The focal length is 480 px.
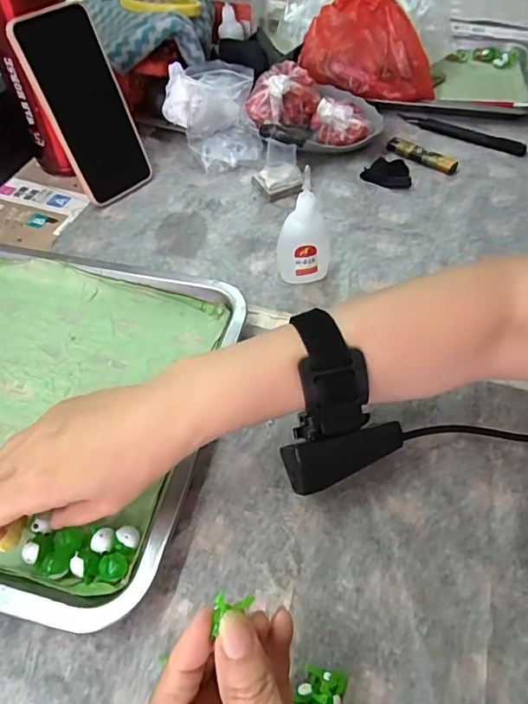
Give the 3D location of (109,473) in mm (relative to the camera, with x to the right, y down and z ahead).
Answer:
(-78, 61, 244)

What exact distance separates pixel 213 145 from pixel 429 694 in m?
0.512

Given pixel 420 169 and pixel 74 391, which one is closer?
pixel 74 391

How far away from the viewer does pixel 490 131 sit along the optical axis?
0.561m

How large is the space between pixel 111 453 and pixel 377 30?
55.0 centimetres

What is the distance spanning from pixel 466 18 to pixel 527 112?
12.88 inches

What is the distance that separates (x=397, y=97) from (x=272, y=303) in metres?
0.340

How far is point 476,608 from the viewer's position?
27.1cm

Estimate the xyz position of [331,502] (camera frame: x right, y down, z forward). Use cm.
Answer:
(4.4, 9.7, 31.0)

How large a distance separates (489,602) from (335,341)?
171mm

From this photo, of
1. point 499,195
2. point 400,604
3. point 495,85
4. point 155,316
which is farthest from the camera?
point 495,85

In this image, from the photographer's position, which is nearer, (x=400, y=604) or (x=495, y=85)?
(x=400, y=604)

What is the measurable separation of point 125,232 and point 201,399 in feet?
0.928

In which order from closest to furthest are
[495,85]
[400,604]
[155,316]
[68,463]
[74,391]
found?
[68,463] < [400,604] < [74,391] < [155,316] < [495,85]

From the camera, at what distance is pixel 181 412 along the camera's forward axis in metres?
0.249

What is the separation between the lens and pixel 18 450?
257 millimetres

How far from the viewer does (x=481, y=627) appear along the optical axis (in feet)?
0.870

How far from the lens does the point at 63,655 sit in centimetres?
25.9

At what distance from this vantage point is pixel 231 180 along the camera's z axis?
1.713 feet

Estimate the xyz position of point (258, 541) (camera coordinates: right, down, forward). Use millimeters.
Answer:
(-3, 116, 295)

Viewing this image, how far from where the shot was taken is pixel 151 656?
0.855 feet

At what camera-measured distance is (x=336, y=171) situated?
524mm
